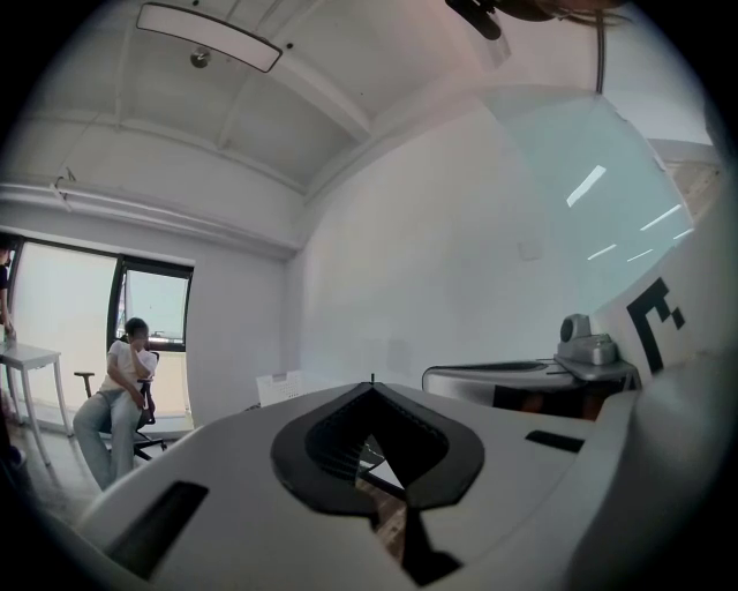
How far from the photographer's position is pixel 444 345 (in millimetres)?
768

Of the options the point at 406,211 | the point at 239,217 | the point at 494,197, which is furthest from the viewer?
the point at 239,217

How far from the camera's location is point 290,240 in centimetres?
163.2

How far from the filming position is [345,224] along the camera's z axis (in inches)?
52.95

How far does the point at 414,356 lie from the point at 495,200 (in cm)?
87.1

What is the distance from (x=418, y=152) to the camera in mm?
963

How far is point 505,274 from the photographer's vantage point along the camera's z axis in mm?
628

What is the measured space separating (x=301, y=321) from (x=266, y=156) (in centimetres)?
210.7

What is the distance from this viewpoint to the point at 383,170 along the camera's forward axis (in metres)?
1.148

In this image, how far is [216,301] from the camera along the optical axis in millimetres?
1414

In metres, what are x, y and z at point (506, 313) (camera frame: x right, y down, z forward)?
(0.567, 0.074, 0.611)

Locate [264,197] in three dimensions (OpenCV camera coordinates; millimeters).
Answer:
(-1284, -1195, 1782)

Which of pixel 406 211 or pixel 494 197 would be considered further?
pixel 406 211

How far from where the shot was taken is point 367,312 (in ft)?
3.594

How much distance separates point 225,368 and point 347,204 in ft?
6.486

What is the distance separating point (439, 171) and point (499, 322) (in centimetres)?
88.3
